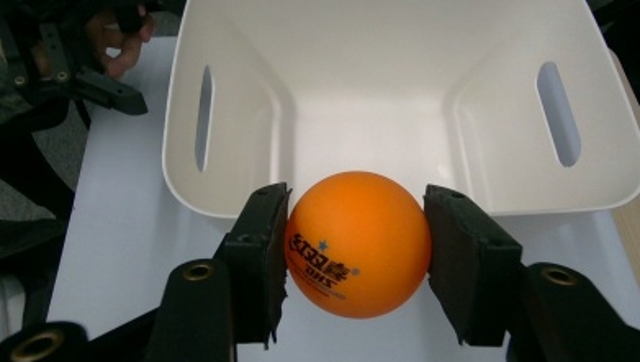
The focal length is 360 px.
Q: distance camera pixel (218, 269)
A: 67 mm
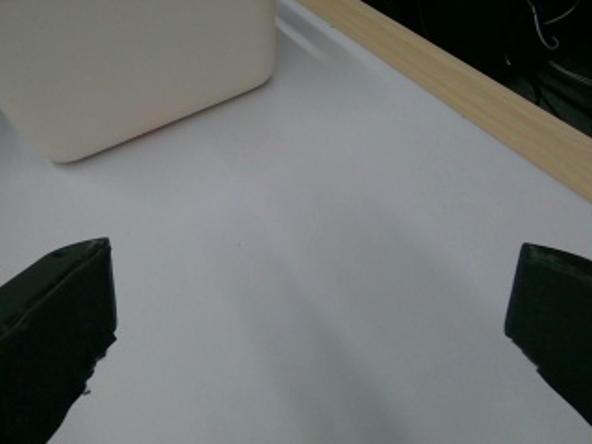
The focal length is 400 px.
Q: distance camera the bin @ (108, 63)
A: 294 mm
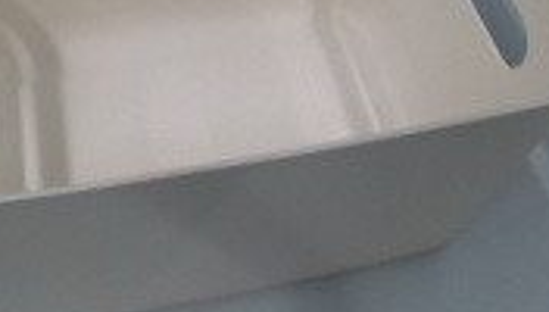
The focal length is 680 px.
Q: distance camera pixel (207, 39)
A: 395 mm
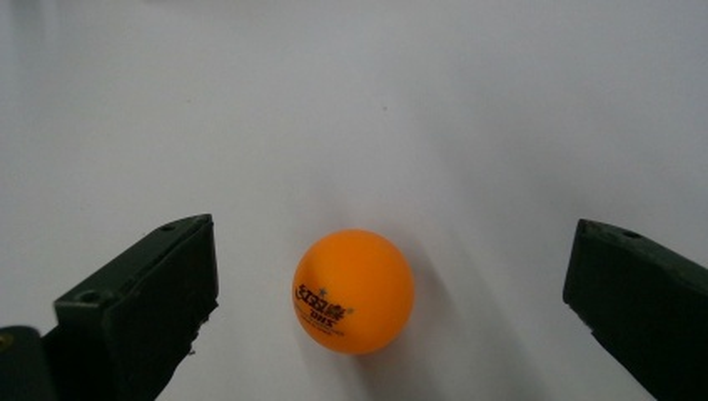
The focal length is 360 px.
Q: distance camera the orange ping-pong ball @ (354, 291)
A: 105 mm
